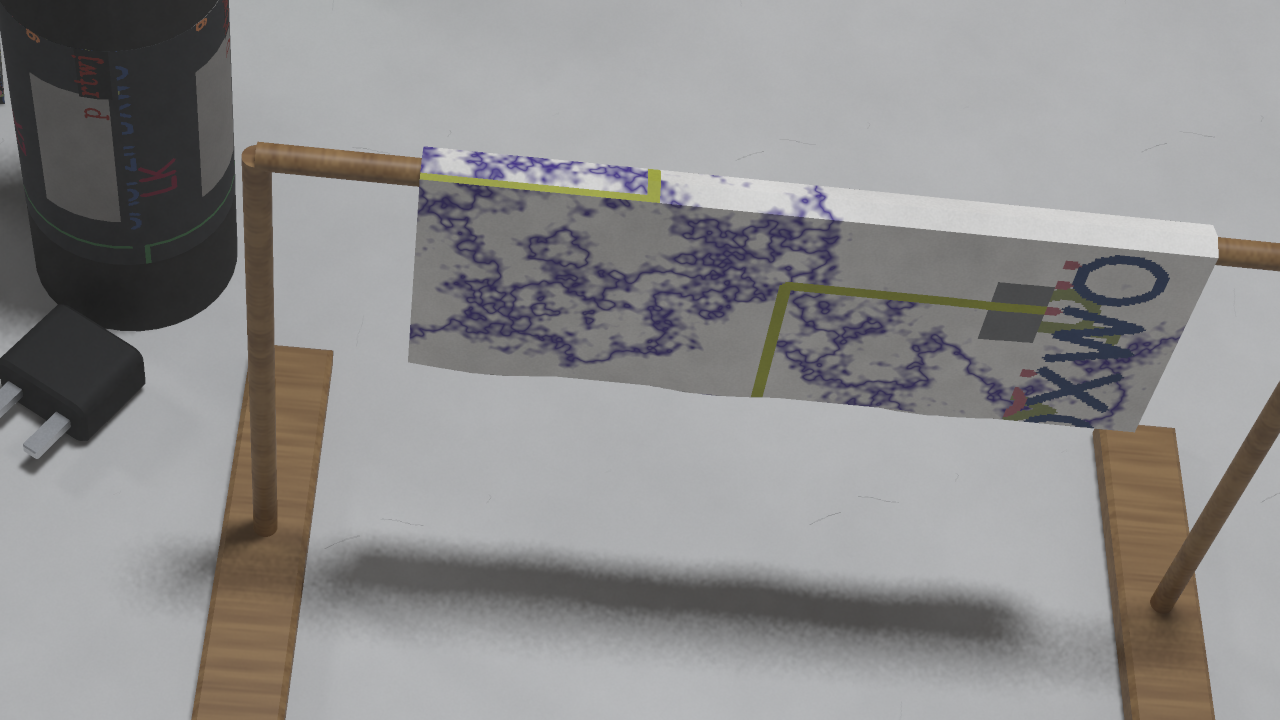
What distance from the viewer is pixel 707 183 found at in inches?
25.23

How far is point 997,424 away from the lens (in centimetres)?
87.0

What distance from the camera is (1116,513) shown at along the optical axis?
0.838 metres

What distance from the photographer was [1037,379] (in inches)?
27.33

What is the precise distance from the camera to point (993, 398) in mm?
702

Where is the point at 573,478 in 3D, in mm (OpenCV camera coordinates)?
(-24, 43, 833)

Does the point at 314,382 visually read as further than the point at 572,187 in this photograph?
Yes

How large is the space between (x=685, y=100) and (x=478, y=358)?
0.950ft

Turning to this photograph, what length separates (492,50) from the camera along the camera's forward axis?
95.5 cm

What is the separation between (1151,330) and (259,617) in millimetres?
312

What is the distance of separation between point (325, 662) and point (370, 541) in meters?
0.051

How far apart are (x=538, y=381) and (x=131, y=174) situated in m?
0.173

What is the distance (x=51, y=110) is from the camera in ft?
2.480

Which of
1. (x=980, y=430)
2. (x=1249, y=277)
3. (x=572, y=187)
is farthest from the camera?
(x=1249, y=277)

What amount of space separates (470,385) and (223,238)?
0.106 meters

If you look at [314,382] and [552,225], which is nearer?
[552,225]

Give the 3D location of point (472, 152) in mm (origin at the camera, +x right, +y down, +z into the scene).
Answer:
(-47, -58, 639)

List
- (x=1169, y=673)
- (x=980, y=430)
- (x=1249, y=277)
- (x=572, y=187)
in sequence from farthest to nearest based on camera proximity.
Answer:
(x=1249, y=277) > (x=980, y=430) > (x=1169, y=673) > (x=572, y=187)

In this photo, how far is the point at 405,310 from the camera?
869 millimetres

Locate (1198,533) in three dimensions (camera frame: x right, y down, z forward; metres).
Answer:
(0.190, 0.059, 0.774)

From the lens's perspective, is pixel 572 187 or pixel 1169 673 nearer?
pixel 572 187

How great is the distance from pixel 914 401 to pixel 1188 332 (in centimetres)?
24.6

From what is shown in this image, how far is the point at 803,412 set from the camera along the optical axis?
2.830 ft
